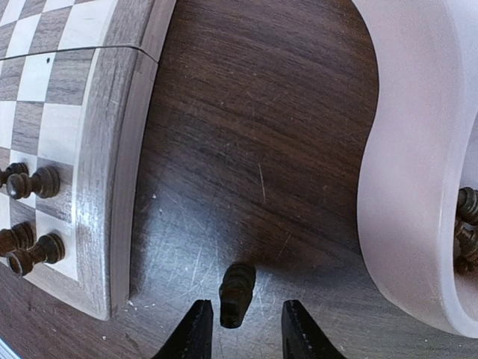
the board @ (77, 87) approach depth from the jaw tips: 47 millimetres
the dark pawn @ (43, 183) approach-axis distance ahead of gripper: 25 millimetres
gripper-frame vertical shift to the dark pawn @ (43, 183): 45 millimetres up
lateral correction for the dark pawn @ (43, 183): left
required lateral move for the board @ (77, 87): left
